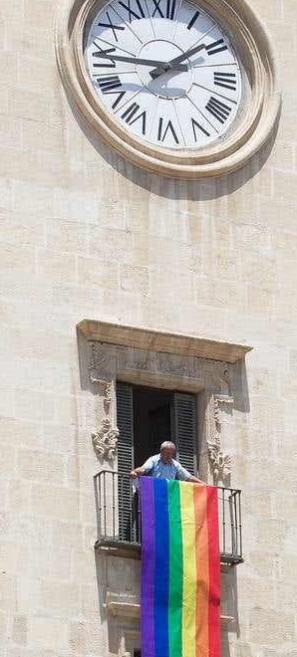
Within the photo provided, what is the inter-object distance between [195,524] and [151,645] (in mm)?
1536

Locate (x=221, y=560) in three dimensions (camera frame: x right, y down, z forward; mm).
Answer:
(802, 2549, 29299)

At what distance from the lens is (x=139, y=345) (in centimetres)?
2981

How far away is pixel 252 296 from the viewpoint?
101 ft

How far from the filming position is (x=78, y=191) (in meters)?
30.2

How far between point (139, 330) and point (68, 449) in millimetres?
1659

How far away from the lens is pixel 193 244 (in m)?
30.7

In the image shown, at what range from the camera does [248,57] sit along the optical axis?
32.1 m

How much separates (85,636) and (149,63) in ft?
23.3

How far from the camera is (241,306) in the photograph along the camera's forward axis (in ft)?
101

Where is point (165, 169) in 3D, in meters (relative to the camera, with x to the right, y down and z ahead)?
(0.20, -1.83, 30.77)

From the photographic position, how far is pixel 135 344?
29.8m

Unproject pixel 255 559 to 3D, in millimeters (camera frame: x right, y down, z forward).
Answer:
(1186, 2565, 29609)

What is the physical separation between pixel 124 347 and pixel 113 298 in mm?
588

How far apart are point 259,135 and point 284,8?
1.93 m

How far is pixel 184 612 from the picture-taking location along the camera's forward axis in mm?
28750

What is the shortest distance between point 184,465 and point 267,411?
47.8 inches

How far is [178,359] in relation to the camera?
30.1m
